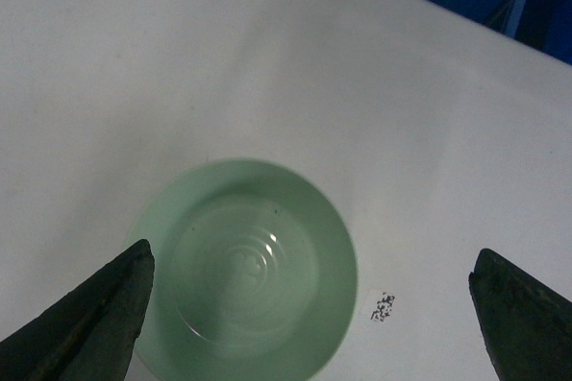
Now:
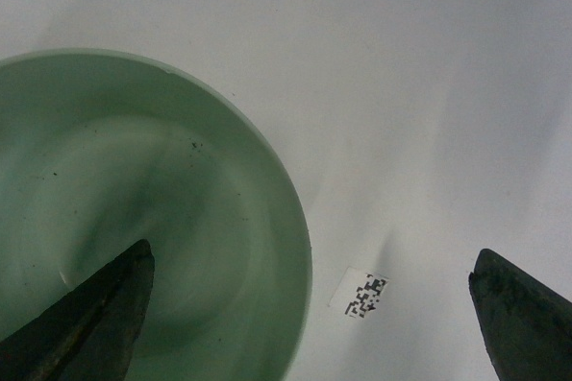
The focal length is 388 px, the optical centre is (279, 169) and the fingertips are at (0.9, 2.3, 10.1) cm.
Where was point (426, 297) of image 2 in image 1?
[421, 308]
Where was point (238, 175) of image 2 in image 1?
[305, 227]
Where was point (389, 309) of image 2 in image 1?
[398, 316]
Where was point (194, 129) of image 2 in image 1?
[278, 201]
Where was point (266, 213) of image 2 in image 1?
[323, 249]
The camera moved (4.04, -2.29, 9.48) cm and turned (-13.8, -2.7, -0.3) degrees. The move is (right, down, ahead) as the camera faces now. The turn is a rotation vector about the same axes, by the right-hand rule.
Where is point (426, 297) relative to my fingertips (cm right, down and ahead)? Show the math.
Same point in image 1: (421, 308)
Lens distortion: small
Corrected for the turn = (421, 308) rotated by (13.8, 2.7, 0.3) degrees = (433, 211)
Parallax in y = 211 - 297 = -86 px
Pixels from centre = 211 - 169 = 42 px
Depth = (focal length * move down - pixels from centre * move ahead) / parallax = (388 * (-2.29) - 42 * 9.48) / (-86) = (-888.52 - 398.16) / (-86) = -1286.68 / (-86) = 15.0 cm
Right of the camera = (x - centre x) * depth / focal length = (426 - 279) * 15.0 / 388 = 5.7 cm
Down from the camera = (y - centre y) * depth / focal length = (297 - 169) * 15.0 / 388 = 4.9 cm
From the fingertips = (right, down, depth) - fingertips = (5.7, 4.9, 15.0) - (0.9, 2.3, 10.1) = (4.8, 2.6, 4.9) cm
Between the fingers? no
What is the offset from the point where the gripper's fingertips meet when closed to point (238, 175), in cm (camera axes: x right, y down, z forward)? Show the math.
Same point in image 1: (305, 227)
Lens distortion: small
Corrected for the turn = (305, 227) rotated by (13.8, 2.7, 0.3) degrees = (323, 133)
Parallax in x = 323 - 238 = 85 px
Pixels from centre = 323 - 279 = 44 px
Depth = (focal length * move right - pixels from centre * move ahead) / parallax = (388 * 4.04 - 44 * 9.48) / 85 = (1567.52 - 417.12) / 85 = 1150.4 / 85 = 13.5 cm
Right of the camera = (x - centre x) * depth / focal length = (238 - 279) * 13.5 / 388 = -1.4 cm
Down from the camera = (y - centre y) * depth / focal length = (175 - 169) * 13.5 / 388 = 0.2 cm
From the fingertips = (right, down, depth) - fingertips = (-1.4, 0.2, 13.5) - (0.9, 2.3, 10.1) = (-2.3, -2.1, 3.4) cm
Between the fingers? no
